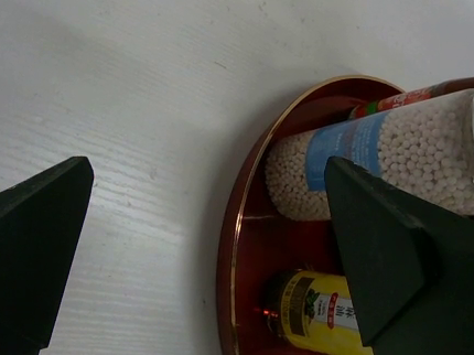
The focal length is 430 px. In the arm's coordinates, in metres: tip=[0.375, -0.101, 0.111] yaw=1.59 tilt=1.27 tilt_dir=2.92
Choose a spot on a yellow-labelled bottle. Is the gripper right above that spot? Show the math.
Yellow-labelled bottle: at (308, 305)
Going straight down, the gripper lands at: (101, 195)
Error right in the picture ~ 0.105 m
Error up in the picture ~ -0.057 m
Picture right, in the arm's axes = (cos(yaw), sin(yaw)) = (cos(1.59), sin(1.59)) = (-0.019, 1.000)
Picture up, in the arm's axes = (-sin(yaw), cos(yaw)) = (-1.000, -0.019)
Move = error right * picture right + error up * picture up = 0.105 * (-0.019, 1.000) + (-0.057) * (-1.000, -0.019) = (0.055, 0.106) m
Goal = tip + move = (0.375, -0.101) + (0.055, 0.106) = (0.430, 0.005) m
Length of the move = sqrt(0.055**2 + 0.106**2) = 0.119 m
Lined up (within 0.02 m)? 0.119 >= 0.02, so no
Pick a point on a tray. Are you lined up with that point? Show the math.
Tray: at (261, 245)
Going straight down, the gripper lands at: (101, 195)
Error right in the picture ~ 0.106 m
Error up in the picture ~ -0.024 m
Picture right, in the arm's axes = (cos(yaw), sin(yaw)) = (cos(1.59), sin(1.59)) = (-0.019, 1.000)
Picture up, in the arm's axes = (-sin(yaw), cos(yaw)) = (-1.000, -0.019)
Move = error right * picture right + error up * picture up = 0.106 * (-0.019, 1.000) + (-0.024) * (-1.000, -0.019) = (0.022, 0.106) m
Goal = tip + move = (0.375, -0.101) + (0.022, 0.106) = (0.397, 0.005) m
Length of the move = sqrt(0.022**2 + 0.106**2) = 0.108 m
Lined up (within 0.02 m)? 0.108 >= 0.02, so no
